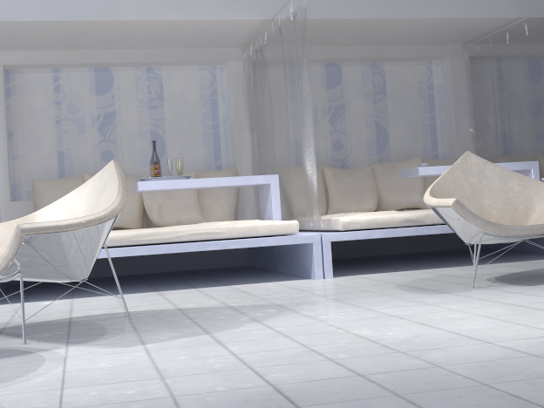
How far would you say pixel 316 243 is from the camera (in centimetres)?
511

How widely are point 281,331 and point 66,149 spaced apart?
4.48 metres

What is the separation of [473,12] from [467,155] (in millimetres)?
2317

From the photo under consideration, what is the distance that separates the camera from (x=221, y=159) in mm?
7226

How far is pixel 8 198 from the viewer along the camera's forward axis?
21.5ft

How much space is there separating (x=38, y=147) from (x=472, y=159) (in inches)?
154

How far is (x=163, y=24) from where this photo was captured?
6075 mm

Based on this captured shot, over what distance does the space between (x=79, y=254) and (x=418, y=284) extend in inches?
79.7

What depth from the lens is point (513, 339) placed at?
2.48 meters

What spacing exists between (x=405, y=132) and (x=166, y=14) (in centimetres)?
286

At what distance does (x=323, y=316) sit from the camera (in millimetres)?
3307

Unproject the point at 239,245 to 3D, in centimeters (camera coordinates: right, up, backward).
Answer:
(-21, -27, -498)

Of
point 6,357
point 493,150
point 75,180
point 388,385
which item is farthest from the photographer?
point 493,150

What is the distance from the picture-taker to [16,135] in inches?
267

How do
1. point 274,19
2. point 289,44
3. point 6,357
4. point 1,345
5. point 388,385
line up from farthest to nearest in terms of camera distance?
1. point 274,19
2. point 289,44
3. point 1,345
4. point 6,357
5. point 388,385

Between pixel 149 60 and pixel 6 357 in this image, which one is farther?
pixel 149 60

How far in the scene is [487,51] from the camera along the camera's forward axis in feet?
23.6

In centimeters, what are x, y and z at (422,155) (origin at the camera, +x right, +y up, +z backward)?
(149, 48, -772)

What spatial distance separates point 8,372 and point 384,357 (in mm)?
1172

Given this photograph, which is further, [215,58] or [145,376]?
[215,58]

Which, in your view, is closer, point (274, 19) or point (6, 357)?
point (6, 357)

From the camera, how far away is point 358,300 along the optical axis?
12.5 ft

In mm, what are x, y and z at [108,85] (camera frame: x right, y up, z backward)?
(-1489, 1076, -6993)
